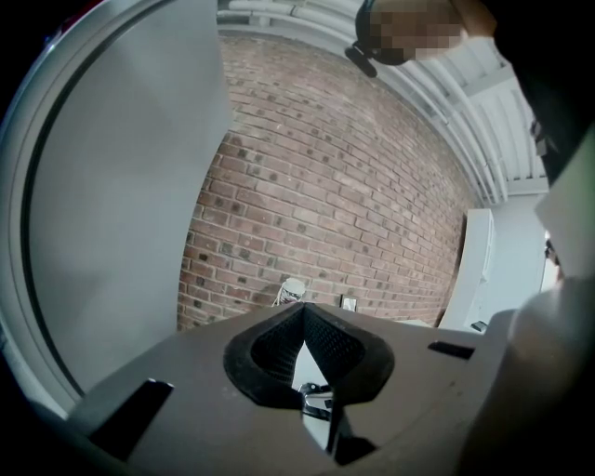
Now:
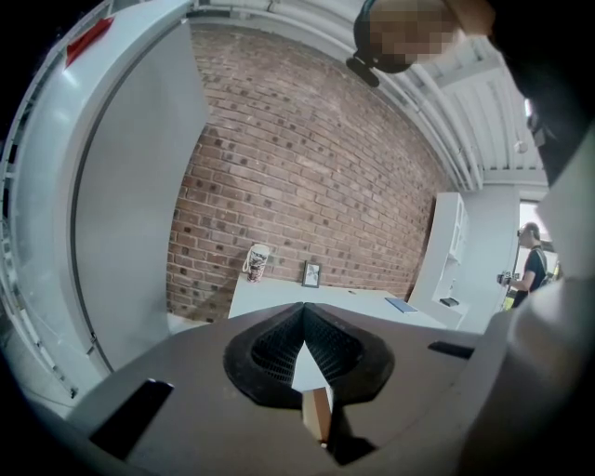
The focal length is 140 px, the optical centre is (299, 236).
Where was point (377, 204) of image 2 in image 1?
[416, 226]
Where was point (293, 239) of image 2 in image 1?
[329, 270]
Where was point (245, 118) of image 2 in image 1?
[274, 126]
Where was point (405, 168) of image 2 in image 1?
[439, 185]
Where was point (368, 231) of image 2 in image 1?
[407, 257]
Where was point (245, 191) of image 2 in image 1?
[275, 212]
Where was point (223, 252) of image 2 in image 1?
[246, 285]
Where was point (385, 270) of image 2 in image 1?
[420, 297]
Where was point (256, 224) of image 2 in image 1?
[286, 253]
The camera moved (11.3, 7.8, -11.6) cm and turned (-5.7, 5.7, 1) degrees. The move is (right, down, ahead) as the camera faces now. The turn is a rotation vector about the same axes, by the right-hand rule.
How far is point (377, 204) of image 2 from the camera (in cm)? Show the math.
Same point in image 1: (416, 226)
Lens distortion: too large to triangulate
Depth ≈ 95.0 cm
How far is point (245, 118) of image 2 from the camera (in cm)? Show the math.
Same point in image 1: (274, 126)
Lens distortion: too large to triangulate
Depth ≈ 59.0 cm
